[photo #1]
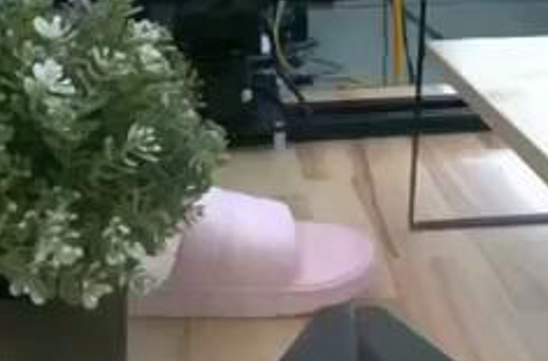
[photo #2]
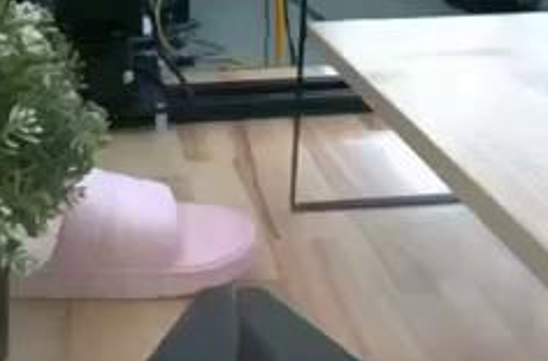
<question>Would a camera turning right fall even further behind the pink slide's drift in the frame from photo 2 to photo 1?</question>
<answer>no</answer>
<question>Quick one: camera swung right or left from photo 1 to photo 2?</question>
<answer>right</answer>
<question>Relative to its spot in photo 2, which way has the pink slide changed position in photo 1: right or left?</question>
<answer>right</answer>
